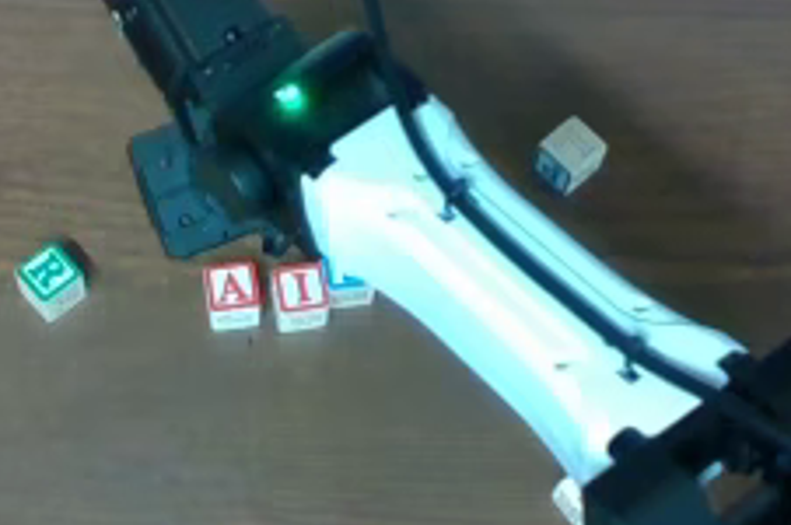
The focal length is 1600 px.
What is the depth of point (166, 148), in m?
0.792
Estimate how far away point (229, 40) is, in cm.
67.0
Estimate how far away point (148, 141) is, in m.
0.790
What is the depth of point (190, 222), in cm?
79.6
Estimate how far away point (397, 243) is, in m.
0.580
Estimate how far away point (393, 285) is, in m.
0.603
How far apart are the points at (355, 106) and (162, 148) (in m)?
0.197
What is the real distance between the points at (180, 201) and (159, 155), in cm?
2.5
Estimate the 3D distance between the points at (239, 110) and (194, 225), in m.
0.173
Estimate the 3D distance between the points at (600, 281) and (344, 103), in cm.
13.1
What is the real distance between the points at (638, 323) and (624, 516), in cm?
7.7
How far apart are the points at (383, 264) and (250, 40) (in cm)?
13.5
